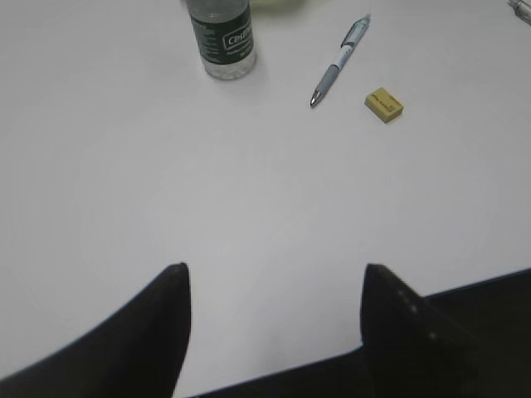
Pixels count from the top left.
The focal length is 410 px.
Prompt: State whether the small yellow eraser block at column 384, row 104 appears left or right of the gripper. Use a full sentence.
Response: In the photo, the small yellow eraser block at column 384, row 104 is found to the right of the gripper.

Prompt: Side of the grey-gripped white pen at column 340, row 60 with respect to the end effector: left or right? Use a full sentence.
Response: With respect to the fingers, the grey-gripped white pen at column 340, row 60 is located on the right.

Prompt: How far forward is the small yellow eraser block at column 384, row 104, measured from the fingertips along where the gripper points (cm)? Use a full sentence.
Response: The along-axis distance from the fingertips to the small yellow eraser block at column 384, row 104 works out to 30.3 cm.

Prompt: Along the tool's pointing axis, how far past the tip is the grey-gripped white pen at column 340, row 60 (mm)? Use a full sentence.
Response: Projected onto the approach axis, the distance from the fingertips to the grey-gripped white pen at column 340, row 60 comes to 352 mm.

